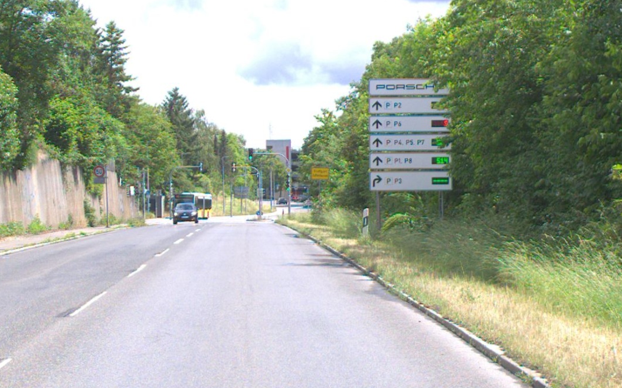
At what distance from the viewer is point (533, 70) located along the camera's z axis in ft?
139

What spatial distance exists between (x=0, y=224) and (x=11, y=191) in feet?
10.9

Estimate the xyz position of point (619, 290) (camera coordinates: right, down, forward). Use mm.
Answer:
(3617, 1124, 23729)

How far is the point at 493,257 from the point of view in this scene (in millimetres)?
36157

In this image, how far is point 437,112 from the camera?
61.0 metres

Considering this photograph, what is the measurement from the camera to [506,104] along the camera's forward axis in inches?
1732

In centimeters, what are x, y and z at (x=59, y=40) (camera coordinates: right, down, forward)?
(-955, -579, 7664)

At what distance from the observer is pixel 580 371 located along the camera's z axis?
51.7 feet

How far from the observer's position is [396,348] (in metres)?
19.7

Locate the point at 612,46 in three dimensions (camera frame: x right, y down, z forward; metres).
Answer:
(4.94, -2.40, 33.27)

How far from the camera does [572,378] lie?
15.3 metres

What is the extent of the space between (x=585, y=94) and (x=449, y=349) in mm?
16635

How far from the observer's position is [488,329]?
20.7m

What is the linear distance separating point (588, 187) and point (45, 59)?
4173 cm

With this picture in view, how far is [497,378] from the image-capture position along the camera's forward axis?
16817mm

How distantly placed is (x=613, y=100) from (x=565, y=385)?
19951 millimetres
